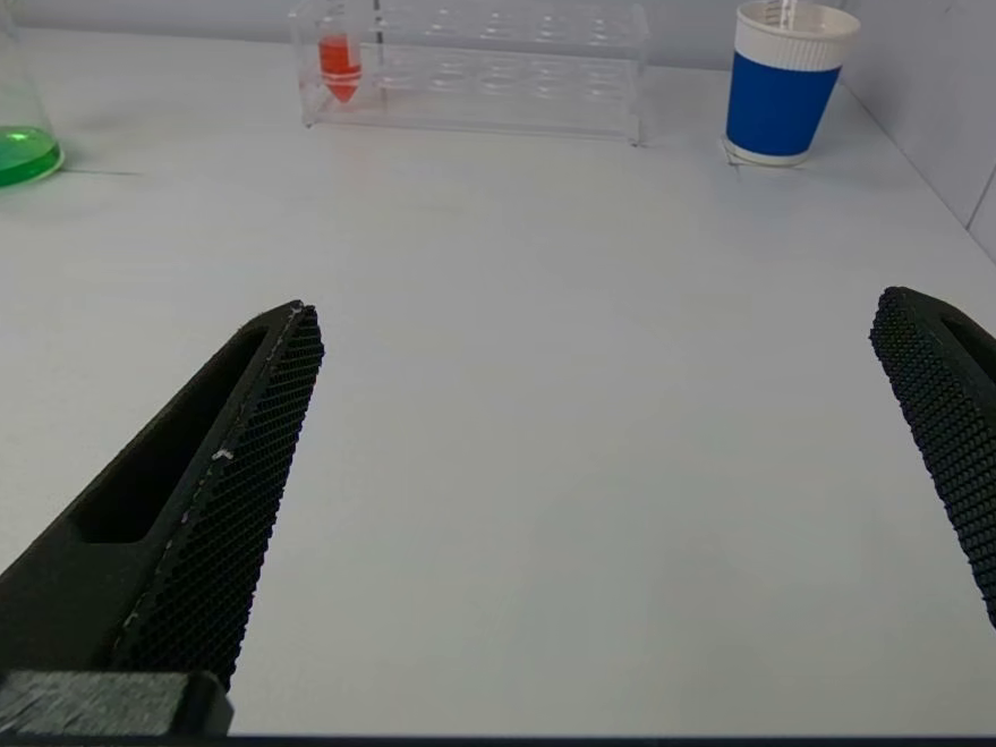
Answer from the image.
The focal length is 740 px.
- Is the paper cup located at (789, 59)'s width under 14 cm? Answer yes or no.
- Yes
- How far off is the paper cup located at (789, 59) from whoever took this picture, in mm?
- 450 mm
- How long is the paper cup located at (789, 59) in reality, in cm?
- 10.3 cm
